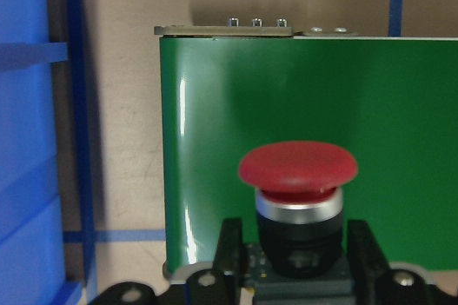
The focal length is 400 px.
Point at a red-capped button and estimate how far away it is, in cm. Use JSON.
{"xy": [287, 166], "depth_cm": 12.5}
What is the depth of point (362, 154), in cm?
25.2
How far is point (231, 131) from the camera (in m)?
0.24
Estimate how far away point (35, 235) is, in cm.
27.7
